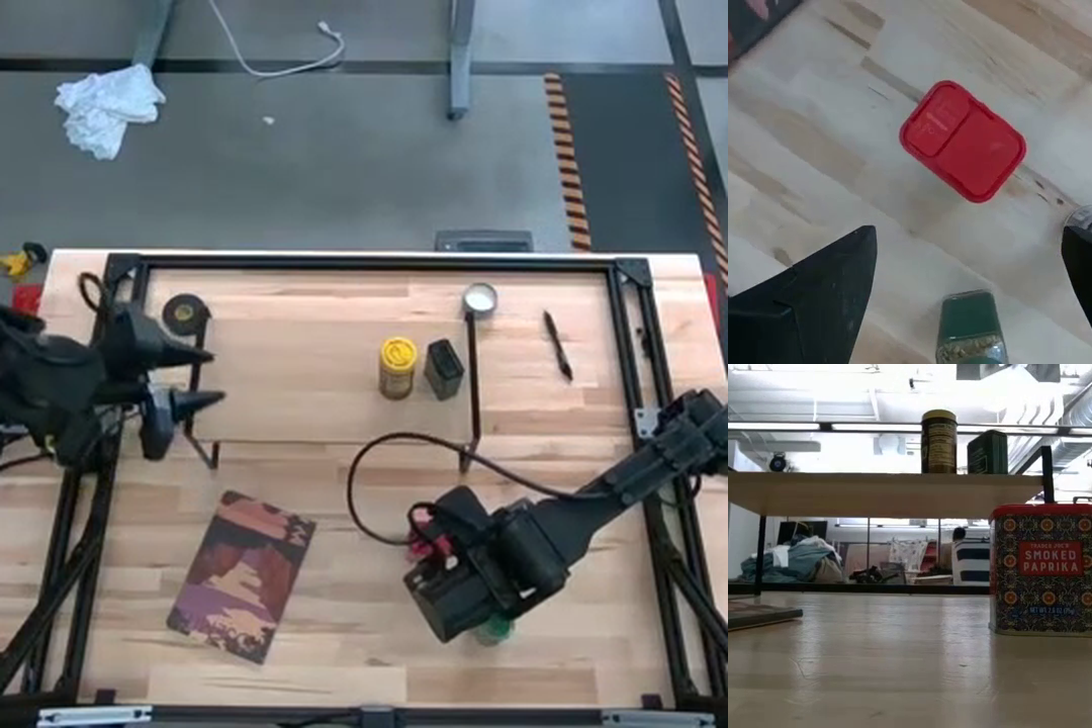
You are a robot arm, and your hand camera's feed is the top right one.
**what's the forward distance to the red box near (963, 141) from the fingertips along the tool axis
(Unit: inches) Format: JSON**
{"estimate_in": 3.4}

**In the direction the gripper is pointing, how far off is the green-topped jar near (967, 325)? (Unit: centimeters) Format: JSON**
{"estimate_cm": 7.5}

